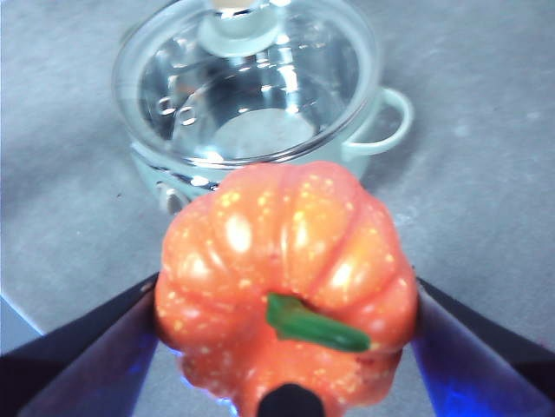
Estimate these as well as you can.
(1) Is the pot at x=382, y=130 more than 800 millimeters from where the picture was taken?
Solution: no
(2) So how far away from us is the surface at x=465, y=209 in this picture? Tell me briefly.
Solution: Its depth is about 418 millimeters.
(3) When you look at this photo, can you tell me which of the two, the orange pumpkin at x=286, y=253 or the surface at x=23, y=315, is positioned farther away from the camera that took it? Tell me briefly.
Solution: The surface at x=23, y=315 lies farther out.
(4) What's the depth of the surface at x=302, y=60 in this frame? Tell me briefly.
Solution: Close to 439 millimeters.
